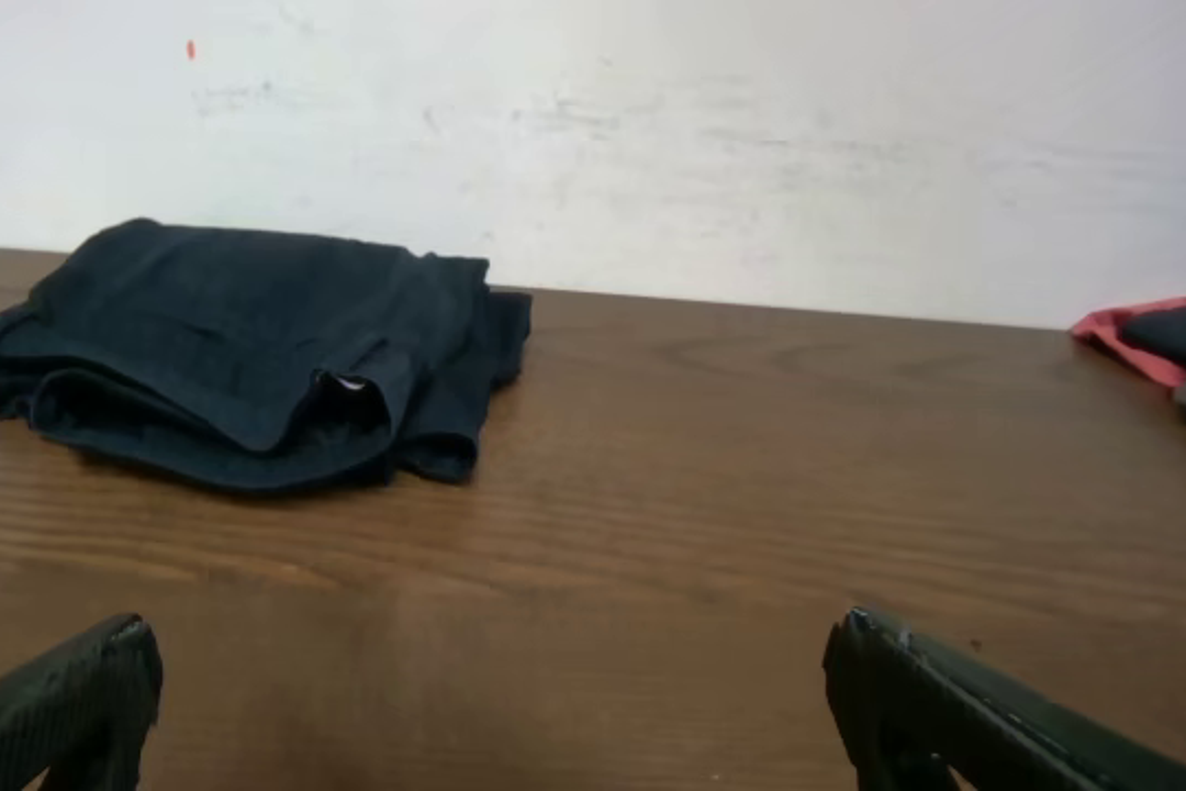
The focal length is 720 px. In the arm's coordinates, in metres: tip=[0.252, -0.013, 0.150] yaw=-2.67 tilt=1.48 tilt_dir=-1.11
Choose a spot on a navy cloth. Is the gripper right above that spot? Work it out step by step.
Navy cloth: pixel (258, 361)
Spot straight below the gripper: below the image
Offset right in the image ≈ -0.125 m
Offset up in the image ≈ 0.301 m
Image right, in the arm's axes = (cos(yaw), sin(yaw)) = (cos(-2.67), sin(-2.67)) = (-0.891, -0.454)
Image up, in the arm's axes = (-sin(yaw), cos(yaw)) = (0.454, -0.891)
Move = offset right × image right + offset up × image up = -0.125 × (-0.891, -0.454) + 0.301 × (0.454, -0.891) = (0.248, -0.211) m
Target = tip + move = (0.252, -0.013) + (0.248, -0.211) = (0.500, -0.224) m
Distance to move = √(0.248² + (-0.211)²) = 0.326 m
Lined up (within 0.02 m)? 0.326 ≥ 0.02, so no
